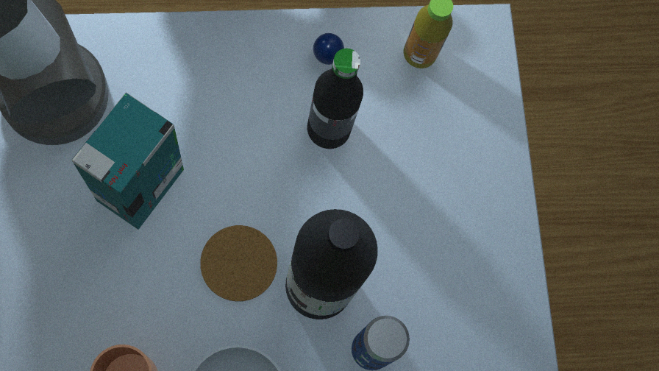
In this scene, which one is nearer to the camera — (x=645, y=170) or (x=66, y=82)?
(x=66, y=82)

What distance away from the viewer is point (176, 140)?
1.10 m

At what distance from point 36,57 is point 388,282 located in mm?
516

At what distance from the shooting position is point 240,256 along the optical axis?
119.8 cm

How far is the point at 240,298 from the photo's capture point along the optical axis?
118.3 cm

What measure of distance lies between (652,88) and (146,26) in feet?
4.59

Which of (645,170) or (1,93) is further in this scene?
(645,170)

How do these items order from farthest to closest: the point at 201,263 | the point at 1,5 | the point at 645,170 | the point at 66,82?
1. the point at 645,170
2. the point at 201,263
3. the point at 66,82
4. the point at 1,5

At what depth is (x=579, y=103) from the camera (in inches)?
86.57

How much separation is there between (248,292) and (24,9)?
46.5 centimetres

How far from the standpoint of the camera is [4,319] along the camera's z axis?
1.16 m

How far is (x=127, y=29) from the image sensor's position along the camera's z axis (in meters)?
1.27

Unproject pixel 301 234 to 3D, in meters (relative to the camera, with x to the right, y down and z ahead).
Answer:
(-0.030, 0.051, 0.972)

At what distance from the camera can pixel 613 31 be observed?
225.8cm

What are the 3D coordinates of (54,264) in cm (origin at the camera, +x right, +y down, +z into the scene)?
(-34.9, 10.0, 117.8)

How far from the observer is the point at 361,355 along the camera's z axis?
1.11m

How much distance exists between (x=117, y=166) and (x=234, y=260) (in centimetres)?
23.3

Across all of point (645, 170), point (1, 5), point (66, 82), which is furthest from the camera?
point (645, 170)

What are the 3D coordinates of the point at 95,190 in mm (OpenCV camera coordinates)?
(-284, 6, 1123)

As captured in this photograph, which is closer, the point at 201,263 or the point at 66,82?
the point at 66,82

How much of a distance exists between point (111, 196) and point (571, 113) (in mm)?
1393

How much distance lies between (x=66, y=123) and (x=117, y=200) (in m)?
0.17

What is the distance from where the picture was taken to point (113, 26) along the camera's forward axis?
127.1cm
